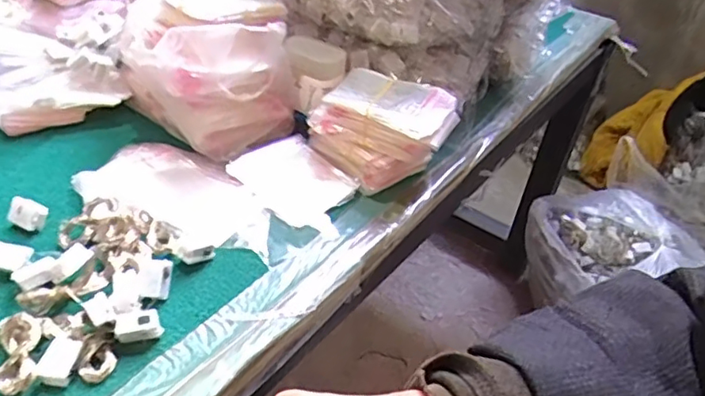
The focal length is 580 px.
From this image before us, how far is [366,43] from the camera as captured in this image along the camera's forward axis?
61.4cm

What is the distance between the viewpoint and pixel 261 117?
573 millimetres

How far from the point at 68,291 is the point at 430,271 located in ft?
3.310

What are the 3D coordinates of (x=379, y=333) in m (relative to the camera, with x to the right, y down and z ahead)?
(0.052, 0.263, 1.136)

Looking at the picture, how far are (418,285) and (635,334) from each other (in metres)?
0.993

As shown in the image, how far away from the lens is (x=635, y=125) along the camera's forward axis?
55.34 inches

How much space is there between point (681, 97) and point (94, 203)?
1.314 m

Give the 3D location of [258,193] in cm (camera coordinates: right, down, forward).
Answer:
(-8.4, -0.4, 52.4)

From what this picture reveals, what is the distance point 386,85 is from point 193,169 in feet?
0.651

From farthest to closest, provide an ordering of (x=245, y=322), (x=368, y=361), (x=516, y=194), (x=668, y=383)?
(x=516, y=194) > (x=368, y=361) > (x=245, y=322) > (x=668, y=383)

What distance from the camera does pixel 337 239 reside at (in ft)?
1.622

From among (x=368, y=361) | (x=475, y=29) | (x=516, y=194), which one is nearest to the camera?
(x=475, y=29)

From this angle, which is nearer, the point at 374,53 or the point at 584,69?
the point at 374,53

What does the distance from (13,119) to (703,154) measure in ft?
4.526

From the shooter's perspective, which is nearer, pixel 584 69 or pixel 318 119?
pixel 318 119

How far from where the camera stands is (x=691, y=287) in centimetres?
31.6

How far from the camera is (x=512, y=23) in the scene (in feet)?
2.277

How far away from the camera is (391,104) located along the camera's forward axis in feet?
1.767

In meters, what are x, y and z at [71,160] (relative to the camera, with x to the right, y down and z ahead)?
(-0.258, -0.035, 0.536)

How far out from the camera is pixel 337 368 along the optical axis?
1.101 m

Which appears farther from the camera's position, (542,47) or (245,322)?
(542,47)

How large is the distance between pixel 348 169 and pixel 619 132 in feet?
3.890

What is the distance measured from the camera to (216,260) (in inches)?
18.04
